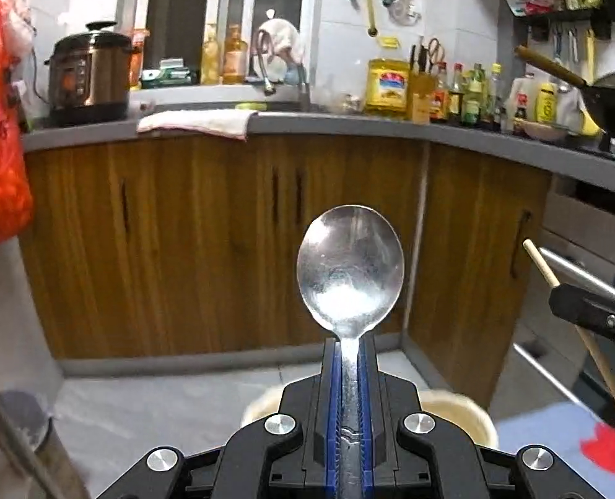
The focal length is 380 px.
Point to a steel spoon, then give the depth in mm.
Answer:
[350,269], 138 mm

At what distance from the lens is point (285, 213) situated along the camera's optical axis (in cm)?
102.1

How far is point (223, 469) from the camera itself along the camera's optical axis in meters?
0.07

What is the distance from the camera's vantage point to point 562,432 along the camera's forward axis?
0.32 m

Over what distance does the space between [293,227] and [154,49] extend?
3.423 ft

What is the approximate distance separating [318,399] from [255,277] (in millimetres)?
990

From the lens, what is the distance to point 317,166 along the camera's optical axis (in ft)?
3.26

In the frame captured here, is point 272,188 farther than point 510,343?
Yes

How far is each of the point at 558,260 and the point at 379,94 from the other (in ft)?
3.24

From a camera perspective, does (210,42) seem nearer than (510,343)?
No

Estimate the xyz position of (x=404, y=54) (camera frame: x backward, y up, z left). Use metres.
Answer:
(-1.350, 0.784, -0.366)

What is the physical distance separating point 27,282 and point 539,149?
1321 millimetres

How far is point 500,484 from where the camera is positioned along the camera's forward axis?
6.1 cm

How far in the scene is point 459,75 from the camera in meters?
1.18

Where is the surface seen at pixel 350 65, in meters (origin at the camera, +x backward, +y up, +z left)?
(-1.393, 0.734, -0.157)

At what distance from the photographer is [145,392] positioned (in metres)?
1.06

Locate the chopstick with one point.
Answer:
[610, 384]

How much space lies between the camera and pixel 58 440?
0.58 m

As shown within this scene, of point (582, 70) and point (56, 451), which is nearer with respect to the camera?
point (56, 451)
